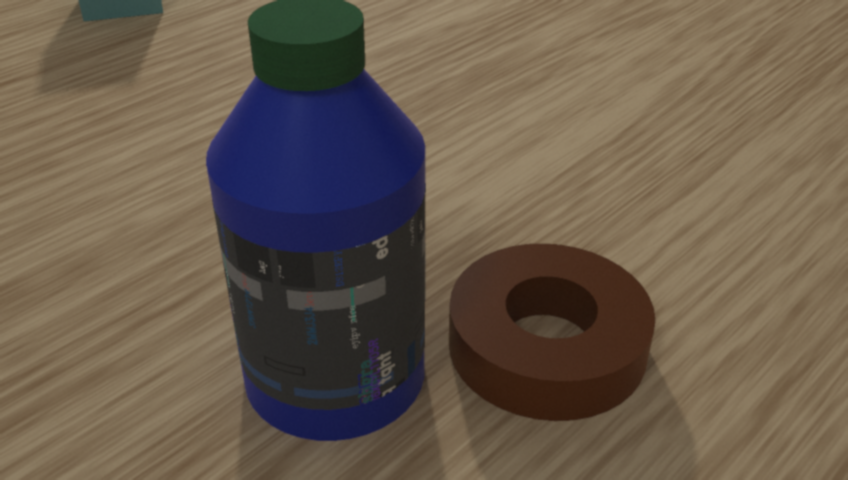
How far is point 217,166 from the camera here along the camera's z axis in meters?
0.244

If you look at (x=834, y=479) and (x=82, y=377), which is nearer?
(x=834, y=479)

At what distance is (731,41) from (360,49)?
1.162 feet

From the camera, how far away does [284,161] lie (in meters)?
0.232

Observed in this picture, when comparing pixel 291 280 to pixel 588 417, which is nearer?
pixel 291 280

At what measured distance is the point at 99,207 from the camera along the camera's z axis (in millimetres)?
388

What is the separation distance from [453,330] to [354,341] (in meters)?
0.053

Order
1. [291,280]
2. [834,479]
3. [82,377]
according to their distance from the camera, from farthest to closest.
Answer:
[82,377], [834,479], [291,280]

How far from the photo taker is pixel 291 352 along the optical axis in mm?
264

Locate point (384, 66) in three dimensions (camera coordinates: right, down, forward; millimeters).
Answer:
(-22, -96, 494)

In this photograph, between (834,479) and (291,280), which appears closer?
(291,280)

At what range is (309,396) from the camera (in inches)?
10.82

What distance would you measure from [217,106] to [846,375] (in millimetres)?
315

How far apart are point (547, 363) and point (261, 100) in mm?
125

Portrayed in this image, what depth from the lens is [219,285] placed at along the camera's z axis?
348 millimetres

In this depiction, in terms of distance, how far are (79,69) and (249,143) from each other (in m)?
0.300

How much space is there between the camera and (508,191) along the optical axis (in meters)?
0.399

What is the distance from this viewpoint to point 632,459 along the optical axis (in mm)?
282

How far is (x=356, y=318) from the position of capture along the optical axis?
25.7 cm

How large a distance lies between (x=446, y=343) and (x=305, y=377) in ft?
0.226

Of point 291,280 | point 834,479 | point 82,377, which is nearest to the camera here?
point 291,280

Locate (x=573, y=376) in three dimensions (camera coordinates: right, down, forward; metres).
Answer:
(0.047, 0.043, 0.284)

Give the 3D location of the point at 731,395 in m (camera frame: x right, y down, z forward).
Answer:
(0.104, 0.053, 0.303)
